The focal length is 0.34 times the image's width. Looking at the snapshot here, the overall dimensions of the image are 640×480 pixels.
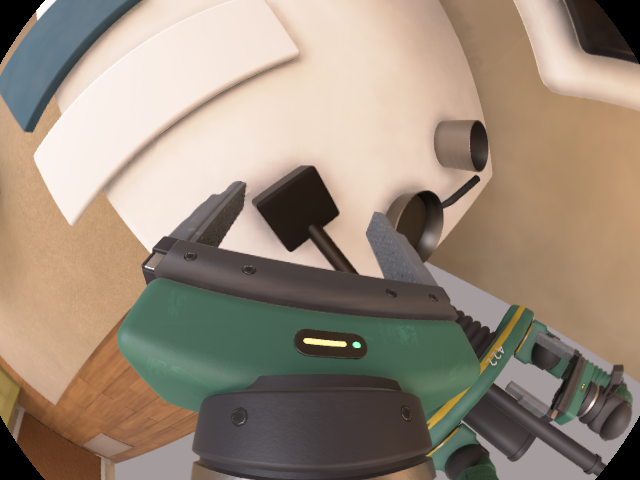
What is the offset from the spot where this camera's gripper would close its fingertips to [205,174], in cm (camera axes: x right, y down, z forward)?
(-15.2, -6.6, 8.9)

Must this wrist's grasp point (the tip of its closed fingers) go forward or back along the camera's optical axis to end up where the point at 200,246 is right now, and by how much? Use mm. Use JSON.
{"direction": "back", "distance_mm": 114}

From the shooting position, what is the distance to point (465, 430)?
0.29 m

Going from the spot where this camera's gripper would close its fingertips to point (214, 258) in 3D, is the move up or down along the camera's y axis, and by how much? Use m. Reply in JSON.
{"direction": "down", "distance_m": 0.032}

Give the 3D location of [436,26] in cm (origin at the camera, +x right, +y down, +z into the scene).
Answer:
(33.1, -60.7, 34.8)

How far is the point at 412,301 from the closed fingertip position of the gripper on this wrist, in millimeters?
127

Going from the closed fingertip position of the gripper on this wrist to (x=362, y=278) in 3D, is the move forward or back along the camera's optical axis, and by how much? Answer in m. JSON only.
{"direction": "back", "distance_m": 0.104}

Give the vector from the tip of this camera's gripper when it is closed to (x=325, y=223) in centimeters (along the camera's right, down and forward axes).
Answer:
(1.7, 0.2, 14.4)

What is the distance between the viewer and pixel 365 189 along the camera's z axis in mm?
403

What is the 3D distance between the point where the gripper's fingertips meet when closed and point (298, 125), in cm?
19.8

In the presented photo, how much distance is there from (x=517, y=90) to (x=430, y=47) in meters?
0.39

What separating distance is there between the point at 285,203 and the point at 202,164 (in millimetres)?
133

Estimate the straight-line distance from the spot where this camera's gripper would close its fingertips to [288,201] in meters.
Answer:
0.12

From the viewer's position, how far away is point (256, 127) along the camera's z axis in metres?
0.28

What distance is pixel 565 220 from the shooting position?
0.48m

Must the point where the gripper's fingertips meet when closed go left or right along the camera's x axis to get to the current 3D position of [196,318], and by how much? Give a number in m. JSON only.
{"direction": "left", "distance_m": 0.021}

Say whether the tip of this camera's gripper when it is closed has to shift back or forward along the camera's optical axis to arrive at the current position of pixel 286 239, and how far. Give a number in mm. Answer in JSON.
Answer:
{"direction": "forward", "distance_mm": 123}

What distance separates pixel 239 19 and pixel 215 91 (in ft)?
0.43

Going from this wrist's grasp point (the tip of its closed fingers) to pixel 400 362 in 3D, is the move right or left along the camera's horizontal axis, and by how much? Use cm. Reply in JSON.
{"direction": "right", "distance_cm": 3.1}

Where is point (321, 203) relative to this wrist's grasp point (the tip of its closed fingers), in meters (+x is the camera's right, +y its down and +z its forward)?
(0.011, -0.026, 0.131)
